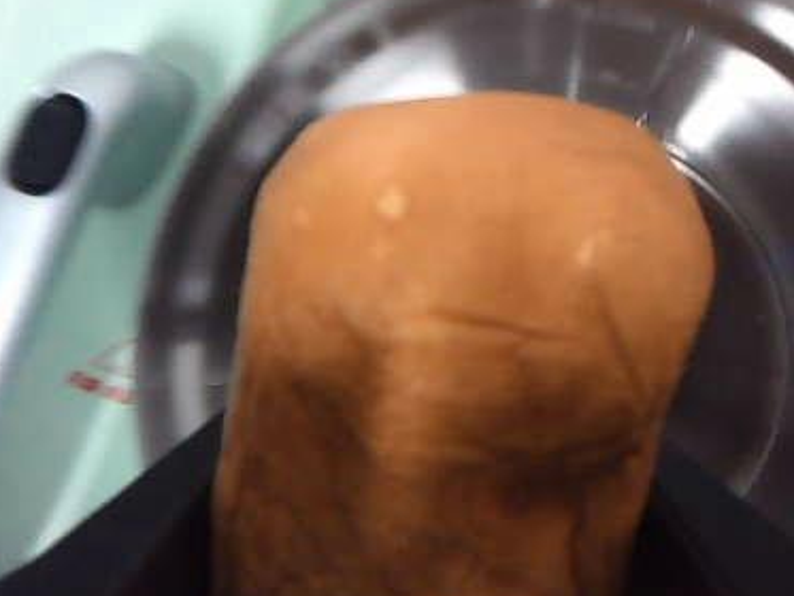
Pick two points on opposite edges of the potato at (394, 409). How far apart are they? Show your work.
Real size ≈ 4.1 cm
Endpoints: (230, 386), (656, 446)
Size in the image = √((656 − 230)² + (446 − 386)²) = 430 px
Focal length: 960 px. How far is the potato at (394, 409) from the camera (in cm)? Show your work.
Distance from the camera = focal length × real size / size in the image = 960 × 4.1 / 430 = 9.2 cm
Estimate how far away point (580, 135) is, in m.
0.09
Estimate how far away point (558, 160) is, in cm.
8.9
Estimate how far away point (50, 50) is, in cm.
24.3
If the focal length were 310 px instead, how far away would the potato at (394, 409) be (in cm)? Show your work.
Distance from the camera = focal length × real size / size in the image = 310 × 4.1 / 430 = 3.0 cm
